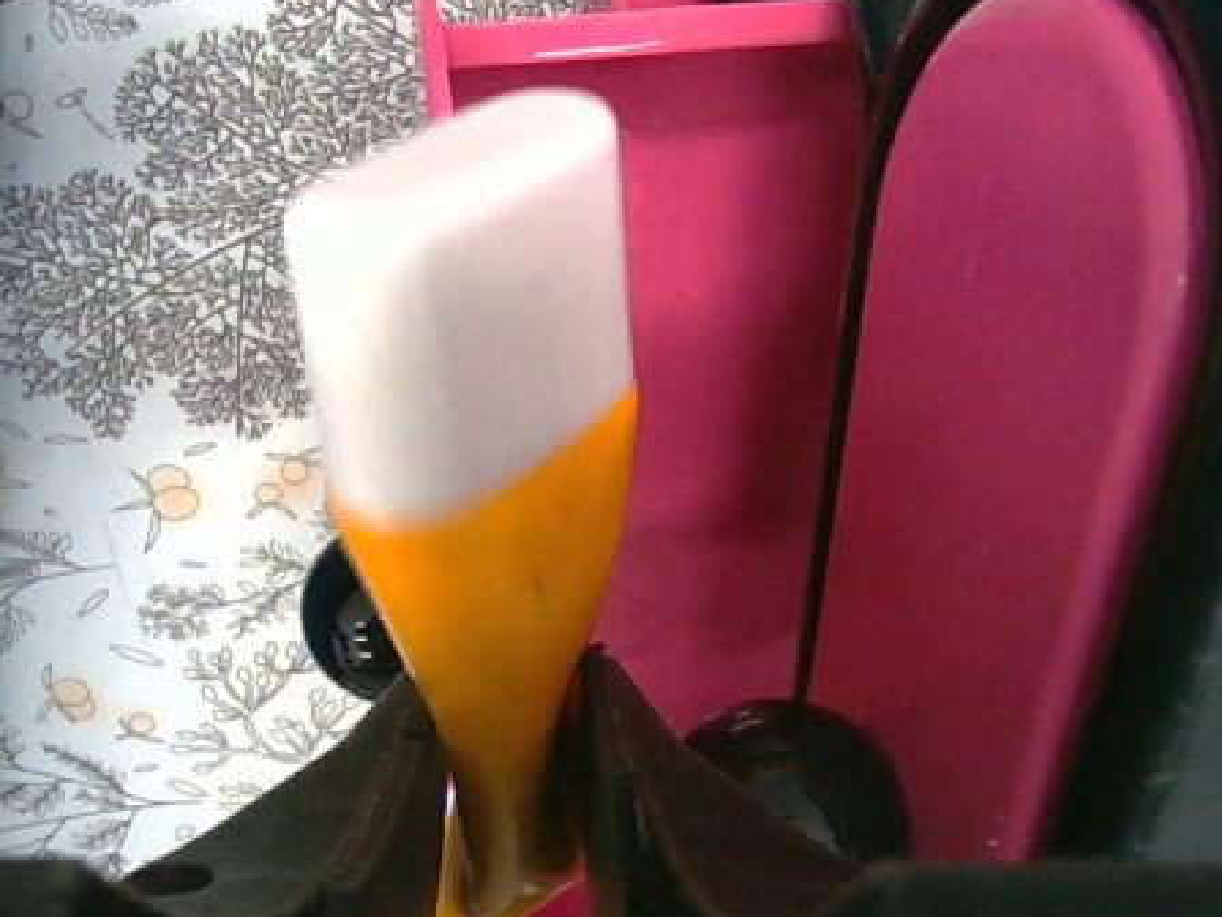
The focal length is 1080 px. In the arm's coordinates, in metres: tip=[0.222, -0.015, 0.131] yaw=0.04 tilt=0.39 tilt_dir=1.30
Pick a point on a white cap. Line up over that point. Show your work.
White cap: at (470, 424)
Spot straight below the gripper: (514, 681)
Error right in the image ≈ -0.007 m
Error up in the image ≈ 0.052 m
Image right, in the arm's axes = (cos(yaw), sin(yaw)) = (cos(0.04), sin(0.04)) = (0.999, 0.040)
Image up, in the arm's axes = (-sin(yaw), cos(yaw)) = (-0.040, 0.999)
Move = error right * image right + error up * image up = -0.007 * (0.999, 0.040) + 0.052 * (-0.040, 0.999) = (-0.009, 0.052) m
Target = tip + move = (0.222, -0.015) + (-0.009, 0.052) = (0.213, 0.037) m
Distance to move = sqrt((-0.009)^2 + 0.052^2) = 0.053 m
Already lined up (within 0.02 m)? 0.053 >= 0.02, so no
